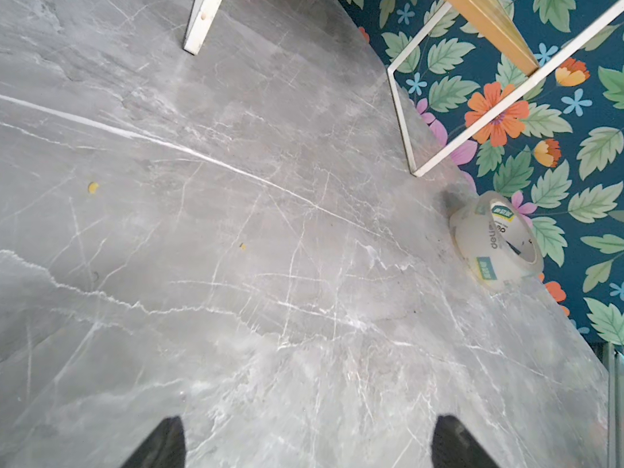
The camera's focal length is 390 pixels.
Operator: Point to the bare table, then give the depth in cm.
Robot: (83, 228), 21 cm
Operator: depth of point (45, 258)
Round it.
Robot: Roughly 19 cm
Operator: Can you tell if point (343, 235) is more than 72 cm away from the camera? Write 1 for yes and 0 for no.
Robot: 0
